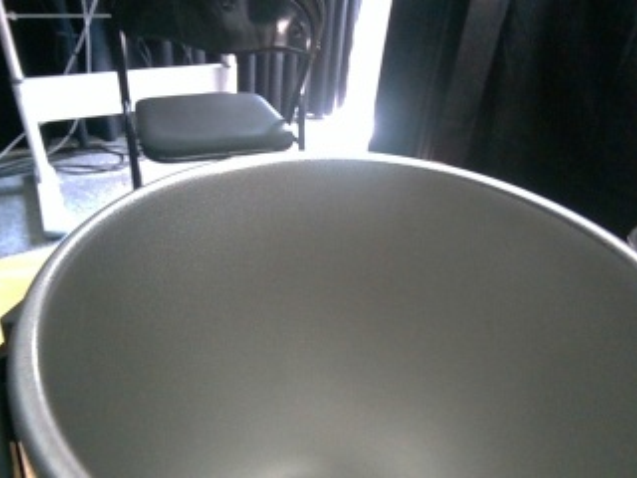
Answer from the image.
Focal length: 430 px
Input: In this picture, how far from the camera is pixel [630, 220]? Answer in cm. Roughly is fine. Just the number.
Output: 111
Input: Which is the more faraway one, pixel [351, 56] or pixel [574, 60]?
Output: pixel [351, 56]
Input: Pixel [40, 104] further away than pixel [592, 68]? Write 1 for yes and 0 for no.
Output: 1
